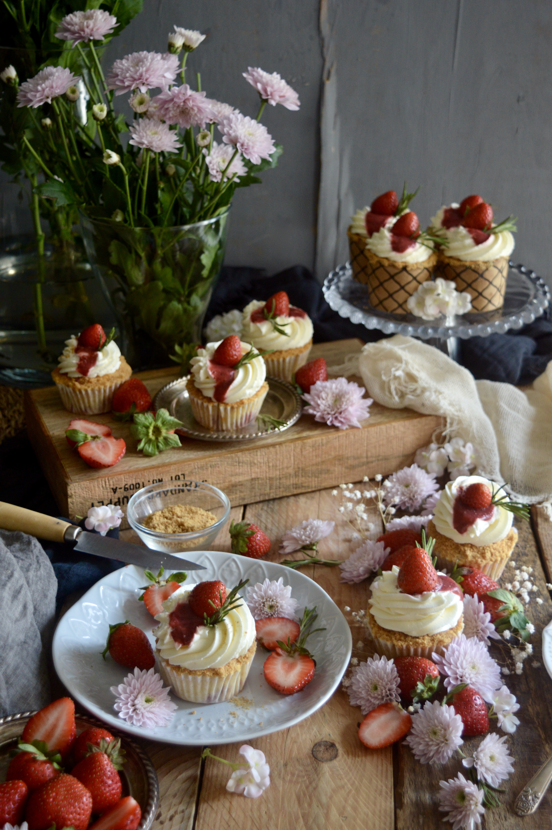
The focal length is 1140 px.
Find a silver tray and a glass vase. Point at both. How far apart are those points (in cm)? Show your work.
Silver tray: at (271, 407), depth: about 110.0 cm
Glass vase: at (156, 282), depth: about 109.1 cm
Gap in the image plane: about 16.2 cm
Depth gap = 110.0 - 109.1 = 0.9 cm
Total distance = sqrt(gap in the image plane^2 + depth gap^2) = sqrt(16.2^2 + 0.9^2) = 16.2 cm
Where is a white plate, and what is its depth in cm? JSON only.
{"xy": [197, 715], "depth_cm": 81.8}
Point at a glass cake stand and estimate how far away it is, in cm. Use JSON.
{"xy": [442, 328], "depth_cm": 111.1}
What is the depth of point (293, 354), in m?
1.129
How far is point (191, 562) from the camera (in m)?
0.913
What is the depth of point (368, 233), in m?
1.154
